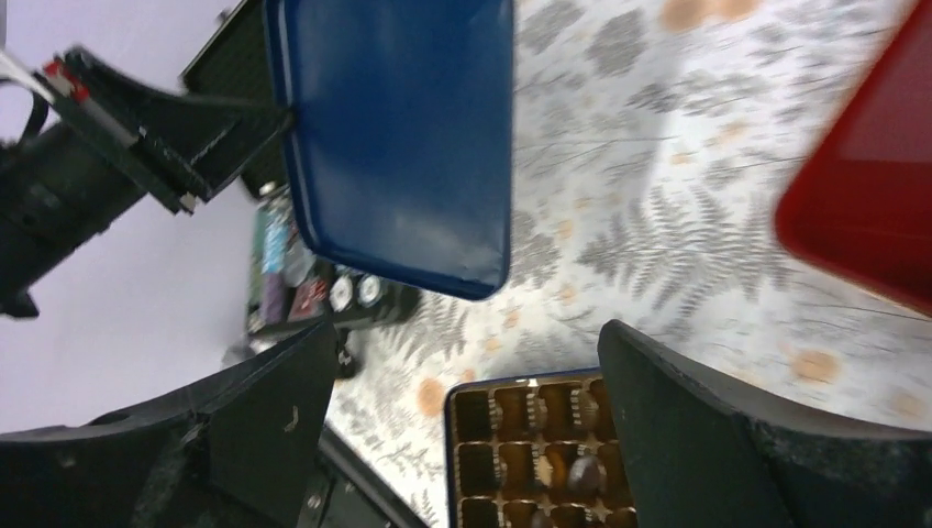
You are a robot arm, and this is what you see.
The red tray at (855,204) is fixed in place; which horizontal direction should the flowery table cover at (680,92) be shifted to reach it?
A. left
B. right
B. right
Horizontal direction for moving the blue lid to the red tray at (855,204)? (left/right)
A. right
B. left
A. right
Picture-wise, does getting the red tray at (855,204) to the blue lid require moving it down or up?
A. up
B. down
A. up
Direction in the image for moving the flowery table cover at (680,92) to the red tray at (855,204)? Select up or down.
A. up
B. down
B. down
